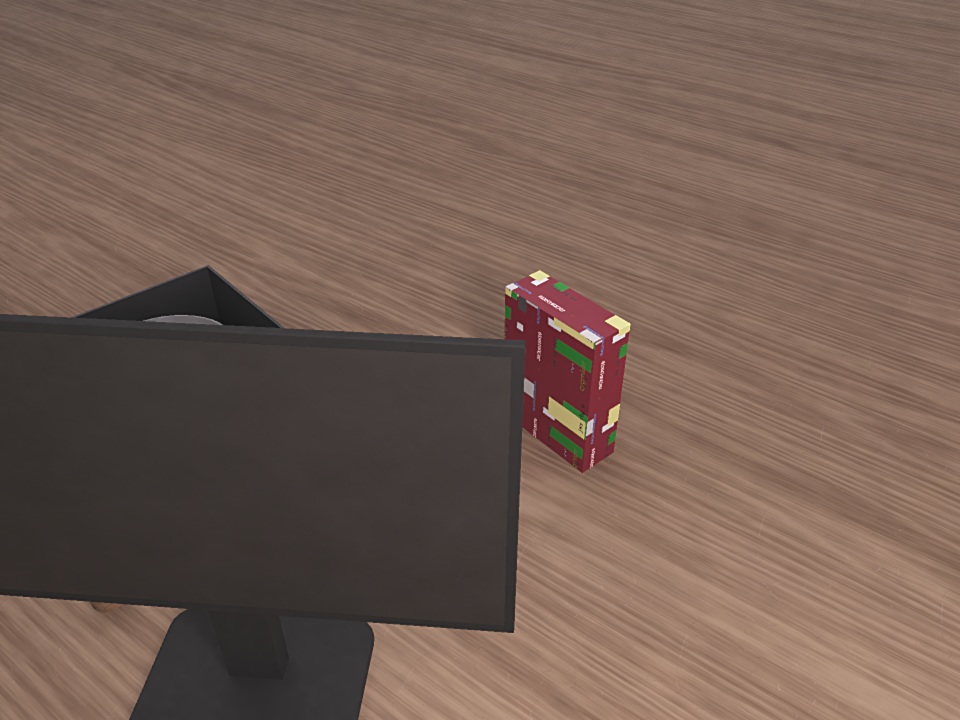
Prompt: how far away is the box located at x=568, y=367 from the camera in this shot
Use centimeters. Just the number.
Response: 103

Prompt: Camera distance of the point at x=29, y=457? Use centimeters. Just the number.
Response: 67

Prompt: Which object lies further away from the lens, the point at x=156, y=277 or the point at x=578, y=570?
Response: point at x=156, y=277

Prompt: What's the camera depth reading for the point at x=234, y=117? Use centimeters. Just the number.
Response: 203

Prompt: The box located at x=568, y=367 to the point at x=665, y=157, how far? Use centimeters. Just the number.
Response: 98

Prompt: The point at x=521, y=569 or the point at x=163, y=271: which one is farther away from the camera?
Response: point at x=163, y=271

